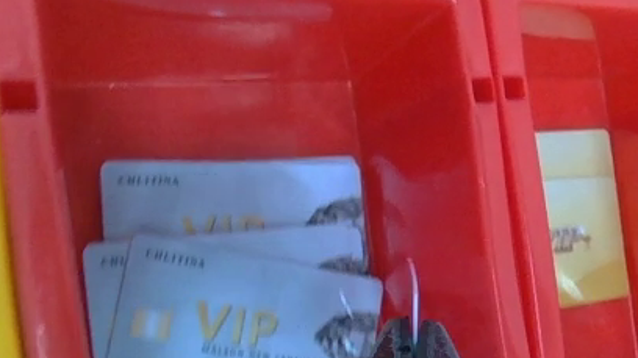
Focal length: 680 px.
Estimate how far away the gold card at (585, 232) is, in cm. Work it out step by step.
True size: about 5.4 cm
Opposite edges: (578, 179), (596, 302)
Size in pixels = sqrt((596 - 578)^2 + (302 - 179)^2) = 124 px
Distance = focal length * true size / size in pixels = 680 * 5.4 / 124 = 29.6 cm
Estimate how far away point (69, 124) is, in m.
0.21
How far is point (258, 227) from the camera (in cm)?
22.7
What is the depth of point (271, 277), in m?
0.23
